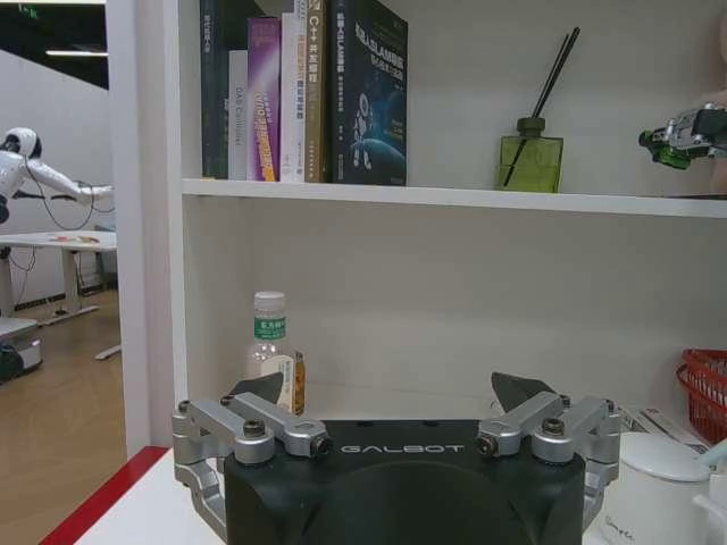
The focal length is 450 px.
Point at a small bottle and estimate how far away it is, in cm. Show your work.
Pixel: (534, 170)
Edges: (501, 152), (562, 158)
Span in the image = √((562 − 501)² + (158 − 152)²) = 61 px
True span ≈ 8.9 cm
Distance = focal length × true span / span in the image = 450 × 8.9 / 61 = 65.7 cm
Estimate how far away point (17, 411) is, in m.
2.195
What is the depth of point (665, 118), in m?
0.671
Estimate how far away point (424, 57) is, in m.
0.692
